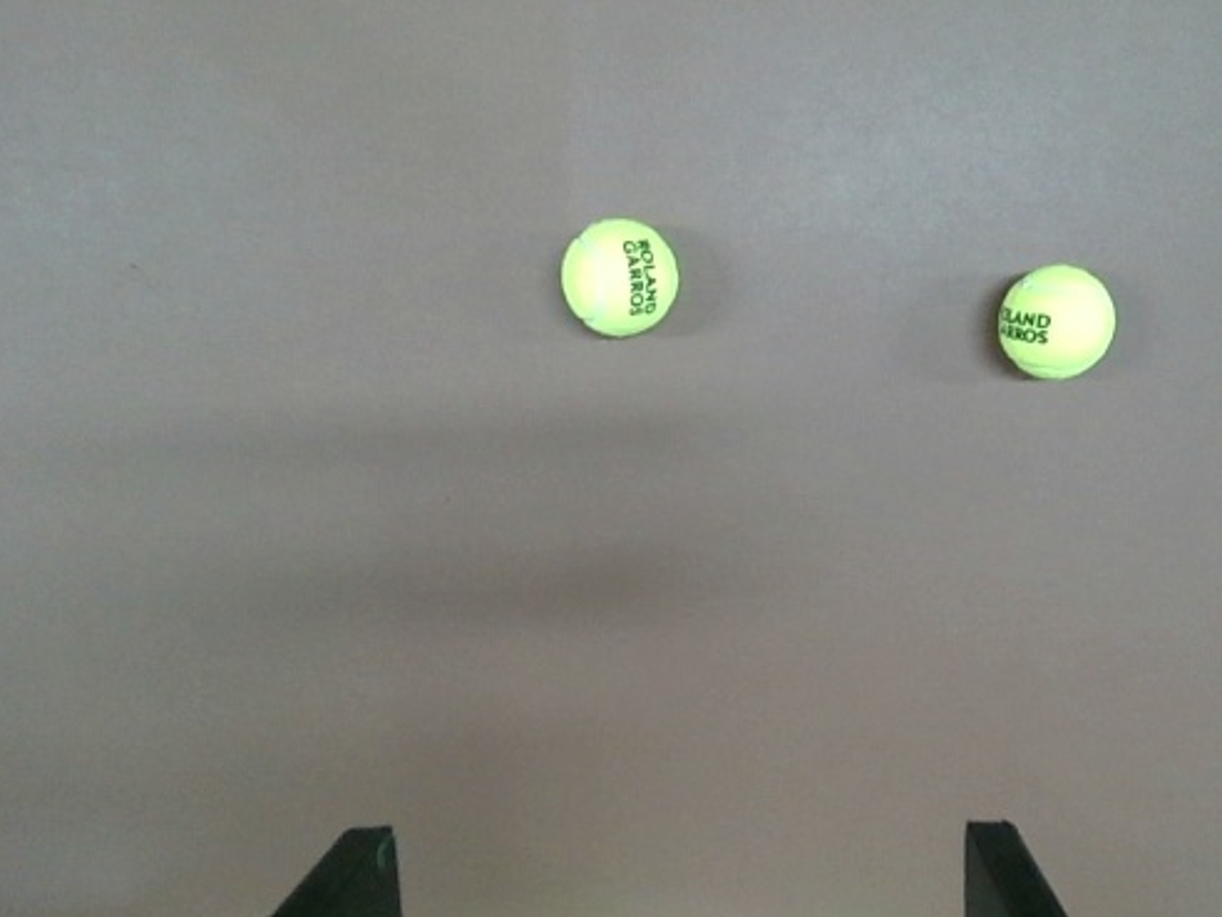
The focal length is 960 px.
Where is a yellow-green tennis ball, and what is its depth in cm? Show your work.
Pixel: (622, 274)
Opposite edges: (619, 219), (619, 336)
Size in the image = 336 - 219 = 117 px
Physical size ≈ 6.8 cm
Distance from the camera = focal length * physical size / size in the image = 960 * 6.8 / 117 = 55.8 cm
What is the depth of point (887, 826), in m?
0.697
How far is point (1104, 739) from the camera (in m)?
0.681
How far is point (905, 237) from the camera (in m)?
0.603
